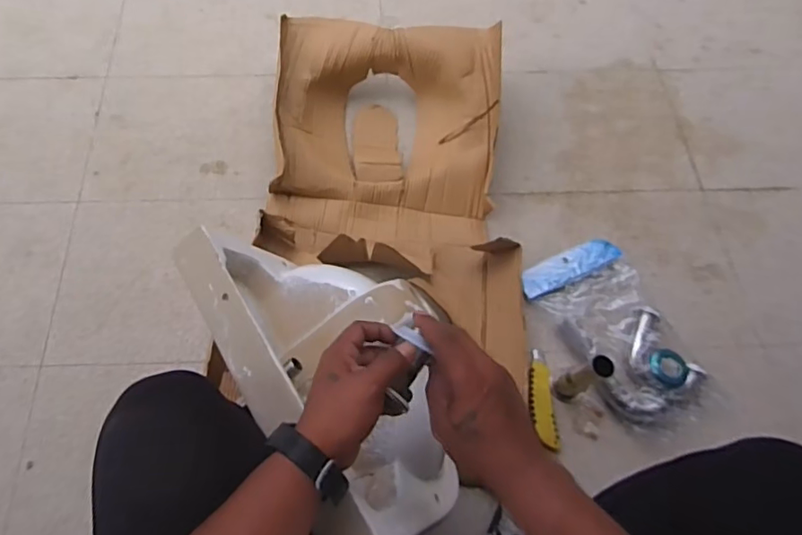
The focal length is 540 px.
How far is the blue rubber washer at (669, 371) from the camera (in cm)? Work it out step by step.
Edge pixels: (649, 368), (690, 369)
True size parallel to the image plane ≈ 6.5 cm
Size in the image = √((690 - 649)² + (369 - 368)²) = 41 px
Distance from the camera = focal length × true size / size in the image = 540 × 6.5 / 41 = 85.6 cm
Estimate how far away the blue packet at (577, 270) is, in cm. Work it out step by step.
Edge pixels: (523, 291), (618, 248)
True size parallel to the image plane ≈ 18.2 cm
Size in the image = √((618 - 523)² + (291 - 248)²) = 104 px
Distance from the camera = focal length × true size / size in the image = 540 × 18.2 / 104 = 94.5 cm
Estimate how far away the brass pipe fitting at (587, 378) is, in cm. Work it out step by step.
Edge pixels: (554, 395), (612, 361)
True size parallel to the image plane ≈ 9.9 cm
Size in the image = √((612 - 554)² + (395 - 361)²) = 67 px
Distance from the camera = focal length × true size / size in the image = 540 × 9.9 / 67 = 79.8 cm
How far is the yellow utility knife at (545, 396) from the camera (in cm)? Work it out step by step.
Edge pixels: (534, 349), (548, 450)
True size parallel to the image plane ≈ 16.1 cm
Size in the image = √((548 - 534)² + (450 - 349)²) = 102 px
Distance from the camera = focal length × true size / size in the image = 540 × 16.1 / 102 = 85.2 cm
